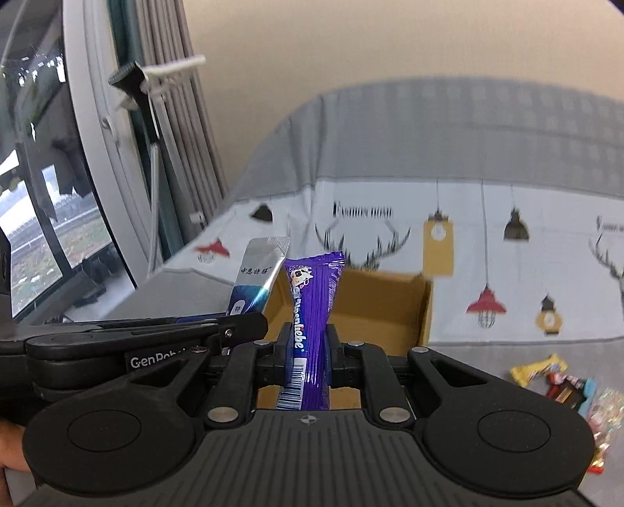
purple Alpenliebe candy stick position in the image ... (312, 308)
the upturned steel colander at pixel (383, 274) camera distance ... Not in view
